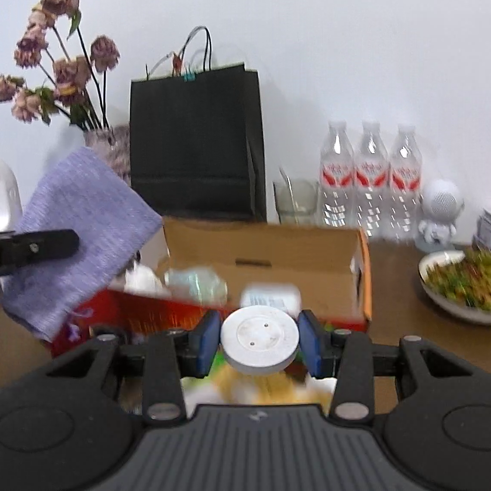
### farther from camera: the white round disc or the black paper bag?
The black paper bag.

### the white round disc how wide
2.9 centimetres.

